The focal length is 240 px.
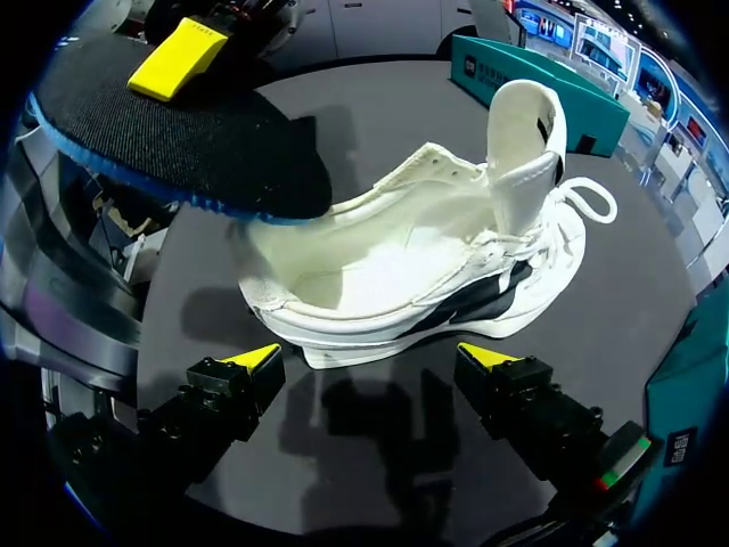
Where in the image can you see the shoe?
(420, 261)

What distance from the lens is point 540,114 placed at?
0.229 ft

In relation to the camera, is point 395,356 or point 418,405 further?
point 395,356

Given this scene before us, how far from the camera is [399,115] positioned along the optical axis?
1.220 feet

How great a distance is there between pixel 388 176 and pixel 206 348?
22.9cm

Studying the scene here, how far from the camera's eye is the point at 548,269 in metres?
0.15

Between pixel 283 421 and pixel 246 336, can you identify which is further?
pixel 246 336

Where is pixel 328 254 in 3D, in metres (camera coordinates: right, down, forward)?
(-0.029, -0.005, 0.166)

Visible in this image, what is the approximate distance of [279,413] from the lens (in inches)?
6.29

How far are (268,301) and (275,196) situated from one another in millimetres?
52

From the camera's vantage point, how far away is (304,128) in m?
0.38

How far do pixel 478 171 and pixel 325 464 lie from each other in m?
0.23

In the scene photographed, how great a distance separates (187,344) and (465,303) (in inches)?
10.43

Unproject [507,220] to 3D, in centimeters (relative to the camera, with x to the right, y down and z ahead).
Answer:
(6.1, -1.9, 9.4)

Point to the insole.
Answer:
(195, 144)

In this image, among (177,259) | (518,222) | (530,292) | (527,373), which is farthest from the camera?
(177,259)

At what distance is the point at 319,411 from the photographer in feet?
0.53

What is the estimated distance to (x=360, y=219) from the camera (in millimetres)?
150

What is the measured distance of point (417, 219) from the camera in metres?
0.16
